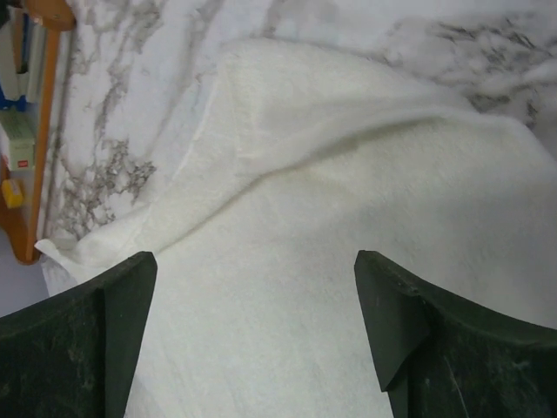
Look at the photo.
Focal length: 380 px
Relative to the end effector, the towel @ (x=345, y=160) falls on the right.
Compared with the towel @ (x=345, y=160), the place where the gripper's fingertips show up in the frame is lower.
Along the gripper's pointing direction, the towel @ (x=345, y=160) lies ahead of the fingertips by 7 centimeters.
